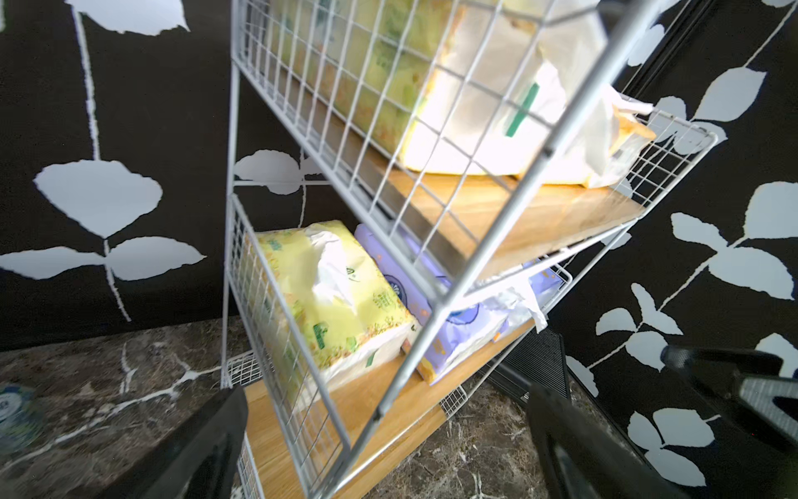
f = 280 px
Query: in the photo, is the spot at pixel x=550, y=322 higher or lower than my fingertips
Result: higher
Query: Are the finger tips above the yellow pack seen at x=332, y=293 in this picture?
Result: no
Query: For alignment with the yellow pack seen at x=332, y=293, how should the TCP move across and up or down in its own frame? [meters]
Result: 0.040 meters to the left, 0.025 meters down
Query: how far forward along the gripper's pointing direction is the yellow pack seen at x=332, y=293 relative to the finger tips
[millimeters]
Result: 91 millimeters
